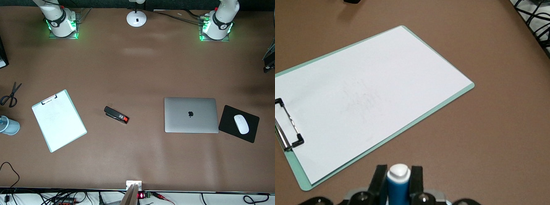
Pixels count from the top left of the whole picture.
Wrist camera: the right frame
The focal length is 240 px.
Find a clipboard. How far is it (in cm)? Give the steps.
Position in the image: (365, 96)
Endpoints: (278, 139), (428, 45)
Apparent size = √((428 − 278)² + (139 − 45)²) = 177 px
Physical size ≈ 31.1 cm
Distance from the camera = focal length × physical size / apparent size = 240 × 31.1 / 177 = 42.2 cm
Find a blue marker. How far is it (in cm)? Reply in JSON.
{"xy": [399, 201], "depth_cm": 14.2}
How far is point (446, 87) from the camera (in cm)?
41.4
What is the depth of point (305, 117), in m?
0.36
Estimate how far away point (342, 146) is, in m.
0.33
